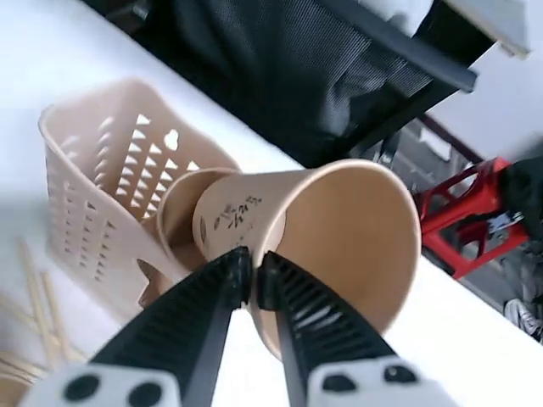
Of the spot at pixel (111,77) and the basket seen at (94,162), nearest the camera position is the basket seen at (94,162).
The extra depth of the spot at pixel (106,58) over the spot at pixel (181,264) is 9in.
Weighing the spot at pixel (157,74) against the spot at pixel (248,24) for camera distance, the nearer is the spot at pixel (157,74).
The camera is separated from the spot at pixel (30,29) by 16in.
Judging by eye, the spot at pixel (417,362) is 16in from the camera.
